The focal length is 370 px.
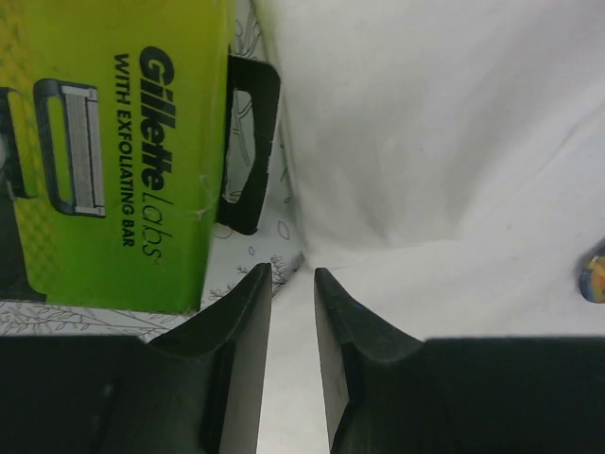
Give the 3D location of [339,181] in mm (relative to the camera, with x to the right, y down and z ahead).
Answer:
(19, -21, 155)

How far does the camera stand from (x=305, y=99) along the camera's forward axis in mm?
138

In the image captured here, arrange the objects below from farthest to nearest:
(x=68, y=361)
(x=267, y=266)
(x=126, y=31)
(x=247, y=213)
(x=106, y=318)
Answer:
(x=106, y=318) > (x=267, y=266) > (x=247, y=213) > (x=126, y=31) > (x=68, y=361)

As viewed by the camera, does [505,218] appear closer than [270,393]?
Yes

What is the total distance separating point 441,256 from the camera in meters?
0.18

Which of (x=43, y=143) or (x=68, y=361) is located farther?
(x=43, y=143)

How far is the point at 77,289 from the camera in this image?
10.9cm

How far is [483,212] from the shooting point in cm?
16.8

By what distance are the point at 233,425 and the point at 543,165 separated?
162 millimetres

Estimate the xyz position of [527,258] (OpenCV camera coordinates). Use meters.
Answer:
(0.116, 0.014, 0.183)

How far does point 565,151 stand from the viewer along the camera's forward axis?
15.7 centimetres

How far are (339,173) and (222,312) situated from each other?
8.2 cm

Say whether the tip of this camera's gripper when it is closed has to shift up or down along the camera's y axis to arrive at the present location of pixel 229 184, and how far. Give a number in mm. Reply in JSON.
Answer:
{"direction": "up", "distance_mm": 36}

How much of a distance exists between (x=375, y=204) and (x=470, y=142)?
46 mm

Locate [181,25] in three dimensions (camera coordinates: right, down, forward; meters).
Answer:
(-0.024, -0.044, 0.078)

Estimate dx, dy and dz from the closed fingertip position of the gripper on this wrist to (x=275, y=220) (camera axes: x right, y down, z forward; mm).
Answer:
(-7, -22, 12)

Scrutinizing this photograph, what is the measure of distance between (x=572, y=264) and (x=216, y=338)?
7.57 inches

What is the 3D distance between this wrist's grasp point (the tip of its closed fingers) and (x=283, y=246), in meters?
0.02

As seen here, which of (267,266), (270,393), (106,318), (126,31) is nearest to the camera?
(126,31)

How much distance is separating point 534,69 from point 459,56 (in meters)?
0.03

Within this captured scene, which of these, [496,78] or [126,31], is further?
[496,78]

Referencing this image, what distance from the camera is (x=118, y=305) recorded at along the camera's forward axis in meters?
0.11

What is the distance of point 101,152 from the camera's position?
91 millimetres

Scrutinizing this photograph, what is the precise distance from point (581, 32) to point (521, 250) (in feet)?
0.31

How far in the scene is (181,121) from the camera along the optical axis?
8.9cm

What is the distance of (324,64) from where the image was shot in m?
0.13

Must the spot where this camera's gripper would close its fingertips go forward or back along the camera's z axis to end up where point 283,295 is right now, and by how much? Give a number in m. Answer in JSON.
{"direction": "forward", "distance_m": 0.032}
